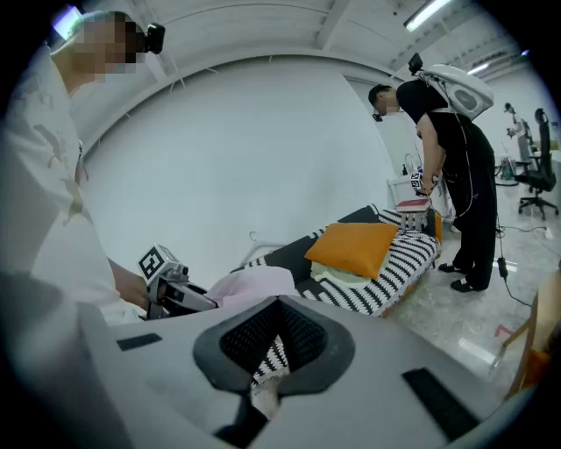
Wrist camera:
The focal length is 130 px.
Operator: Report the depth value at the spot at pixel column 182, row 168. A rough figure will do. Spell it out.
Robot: ninety-one centimetres
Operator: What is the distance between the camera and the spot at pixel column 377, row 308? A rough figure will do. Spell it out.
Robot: fifty centimetres
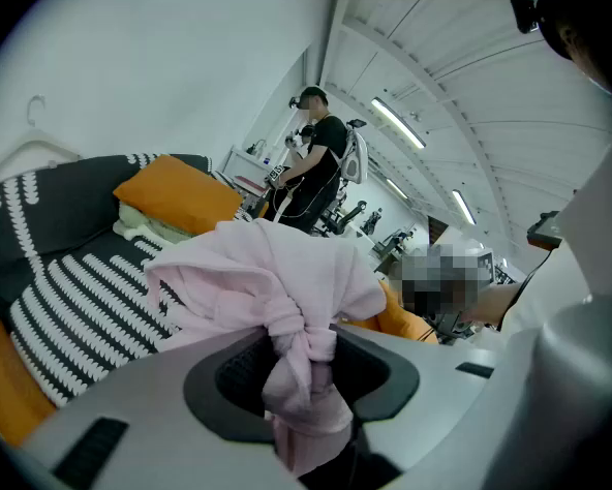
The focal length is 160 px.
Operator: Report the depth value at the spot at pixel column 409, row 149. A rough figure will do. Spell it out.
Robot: three hundred thirteen centimetres
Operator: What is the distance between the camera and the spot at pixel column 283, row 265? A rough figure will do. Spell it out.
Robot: eleven centimetres
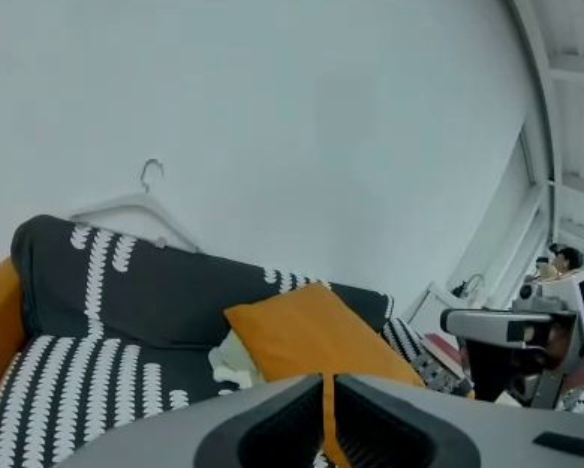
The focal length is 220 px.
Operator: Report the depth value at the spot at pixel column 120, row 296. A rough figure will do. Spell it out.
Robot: fifty-five centimetres
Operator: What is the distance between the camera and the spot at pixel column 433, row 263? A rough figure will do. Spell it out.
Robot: one hundred thirty centimetres
